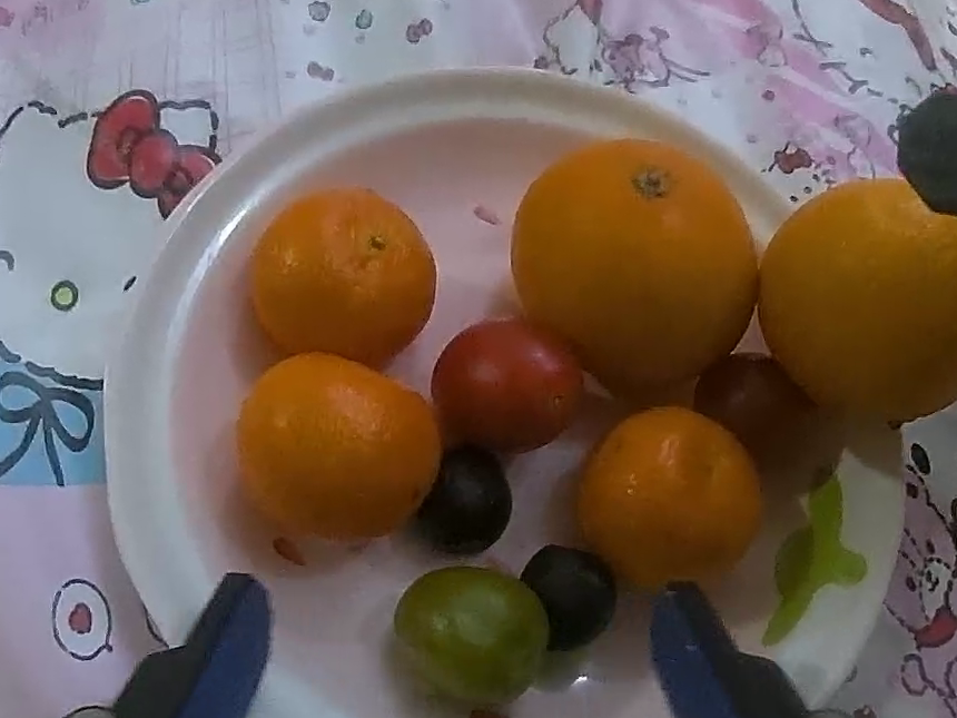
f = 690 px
**Question:** Width of the red fruit at [506, 385] greater than 8 cm?
**Answer:** No.

**Question:** Estimate the green fruit at [469, 626]'s real width, not how big it looks in the image. Measure in cm. A rough figure will do.
**Answer:** From the image, the width of the green fruit at [469, 626] is estimated at 3 cm.

